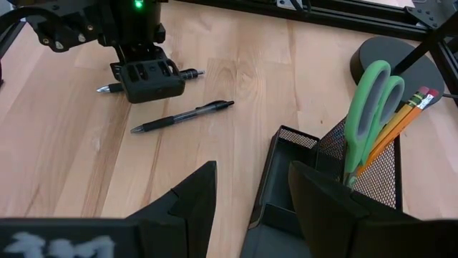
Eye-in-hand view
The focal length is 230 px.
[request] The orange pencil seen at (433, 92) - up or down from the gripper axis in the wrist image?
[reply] up
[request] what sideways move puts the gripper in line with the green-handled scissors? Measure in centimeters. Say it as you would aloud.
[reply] right by eleven centimetres
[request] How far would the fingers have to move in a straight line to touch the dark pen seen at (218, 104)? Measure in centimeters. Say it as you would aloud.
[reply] twenty-two centimetres
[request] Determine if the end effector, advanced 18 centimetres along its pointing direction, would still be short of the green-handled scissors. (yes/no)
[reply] no
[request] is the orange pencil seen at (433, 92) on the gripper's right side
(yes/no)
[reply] yes
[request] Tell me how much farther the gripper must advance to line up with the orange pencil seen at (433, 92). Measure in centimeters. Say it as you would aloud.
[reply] eleven centimetres
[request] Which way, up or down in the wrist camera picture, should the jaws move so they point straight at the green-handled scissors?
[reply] up
